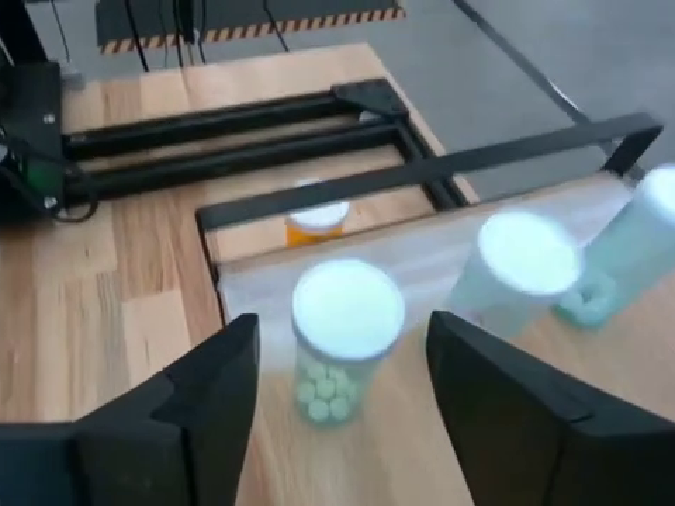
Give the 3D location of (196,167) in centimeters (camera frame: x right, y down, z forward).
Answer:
(-12.2, -7.3, 38.4)

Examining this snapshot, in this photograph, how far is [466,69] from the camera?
2.058 meters

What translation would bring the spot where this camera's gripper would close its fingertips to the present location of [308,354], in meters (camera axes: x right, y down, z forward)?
(-0.009, 0.006, 0.002)

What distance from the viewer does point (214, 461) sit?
0.226 ft

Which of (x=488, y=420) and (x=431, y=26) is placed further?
(x=431, y=26)

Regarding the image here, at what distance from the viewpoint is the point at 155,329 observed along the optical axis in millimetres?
312

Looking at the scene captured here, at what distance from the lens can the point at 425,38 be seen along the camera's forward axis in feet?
7.160

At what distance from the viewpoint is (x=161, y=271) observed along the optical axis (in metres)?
0.339

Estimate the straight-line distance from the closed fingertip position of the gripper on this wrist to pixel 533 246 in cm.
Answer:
5.2

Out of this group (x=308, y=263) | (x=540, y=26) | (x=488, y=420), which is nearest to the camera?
(x=488, y=420)

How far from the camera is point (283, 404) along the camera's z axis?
0.485 feet

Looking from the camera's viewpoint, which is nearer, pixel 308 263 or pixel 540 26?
pixel 308 263

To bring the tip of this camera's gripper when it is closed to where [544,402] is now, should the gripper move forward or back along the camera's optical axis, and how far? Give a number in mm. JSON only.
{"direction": "back", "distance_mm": 44}

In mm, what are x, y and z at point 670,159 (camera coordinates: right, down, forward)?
(1247, -352, 1802)

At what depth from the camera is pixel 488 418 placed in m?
0.079

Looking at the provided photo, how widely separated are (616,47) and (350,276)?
2708mm

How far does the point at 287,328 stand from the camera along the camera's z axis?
0.533 feet

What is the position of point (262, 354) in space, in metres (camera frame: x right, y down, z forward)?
(-0.026, 0.035, 0.156)

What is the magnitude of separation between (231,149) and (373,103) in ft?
0.483

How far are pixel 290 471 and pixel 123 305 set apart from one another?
0.767ft

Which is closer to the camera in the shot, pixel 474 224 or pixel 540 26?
pixel 474 224

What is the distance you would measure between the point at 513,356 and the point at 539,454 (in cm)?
2.0

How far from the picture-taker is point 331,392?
0.133 meters

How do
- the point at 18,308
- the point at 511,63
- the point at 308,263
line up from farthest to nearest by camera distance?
the point at 511,63 > the point at 18,308 > the point at 308,263

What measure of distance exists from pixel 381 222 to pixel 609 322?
0.742ft

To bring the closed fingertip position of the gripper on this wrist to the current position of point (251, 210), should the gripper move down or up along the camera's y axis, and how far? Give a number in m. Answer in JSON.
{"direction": "up", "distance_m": 0.033}

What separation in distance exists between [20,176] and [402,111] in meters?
0.336
